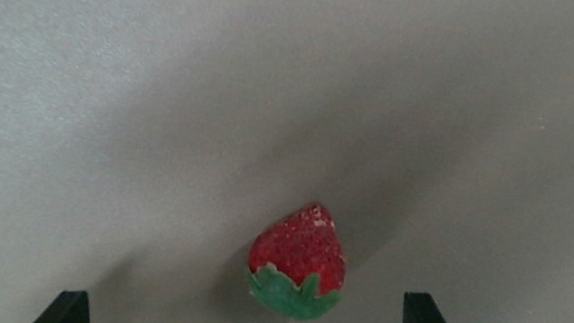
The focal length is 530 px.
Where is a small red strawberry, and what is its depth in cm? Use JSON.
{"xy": [297, 262], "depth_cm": 16.5}
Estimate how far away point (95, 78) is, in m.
0.175
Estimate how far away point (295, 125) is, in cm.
18.6
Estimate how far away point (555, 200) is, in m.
0.202
